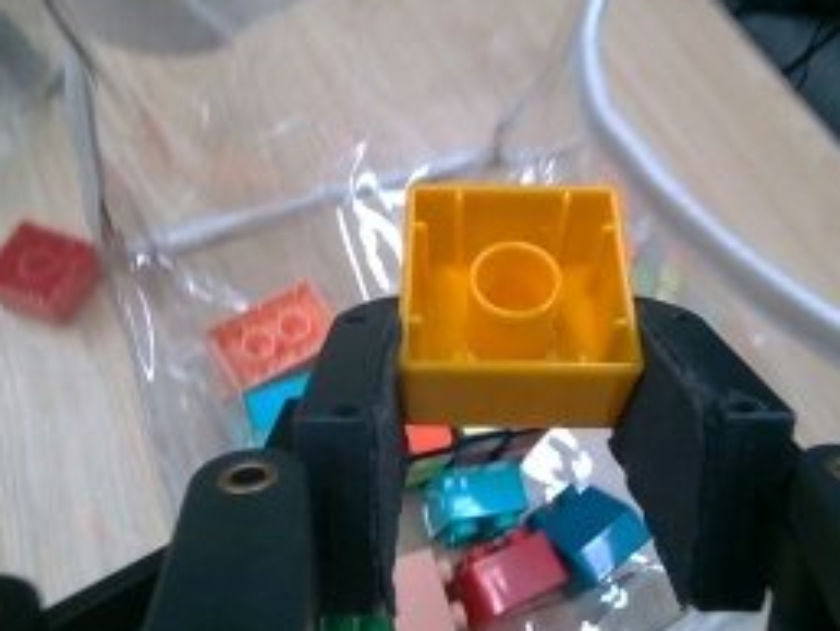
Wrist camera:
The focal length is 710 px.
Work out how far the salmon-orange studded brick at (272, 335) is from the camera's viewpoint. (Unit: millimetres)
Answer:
I'd say 284 millimetres.
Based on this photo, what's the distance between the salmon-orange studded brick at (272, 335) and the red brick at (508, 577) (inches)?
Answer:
That's roughly 5 inches.
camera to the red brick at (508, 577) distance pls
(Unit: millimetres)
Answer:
245 millimetres.
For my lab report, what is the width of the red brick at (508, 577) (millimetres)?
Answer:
Just about 24 millimetres.
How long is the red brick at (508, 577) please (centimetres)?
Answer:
About 4 centimetres.
